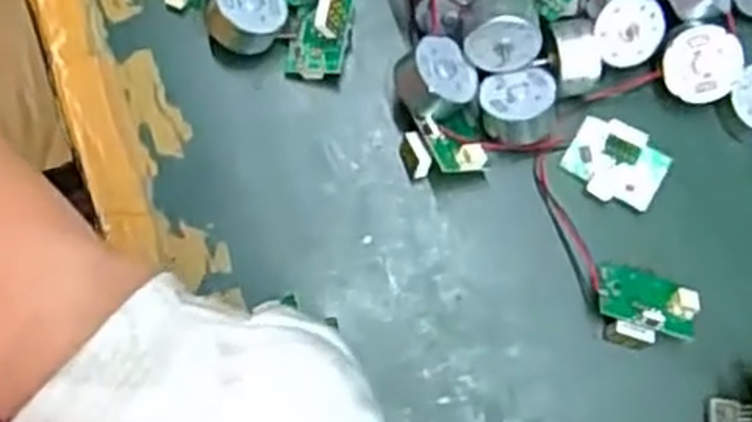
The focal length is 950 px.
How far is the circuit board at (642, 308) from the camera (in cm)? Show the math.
Edges: (597, 288), (698, 315)
Physical size ≈ 3.2 cm
Size in pixels = √((698 - 597)² + (315 - 288)²) = 105 px
Depth = focal length · physical size / size in pixels = 950 · 3.2 / 105 = 29.0 cm
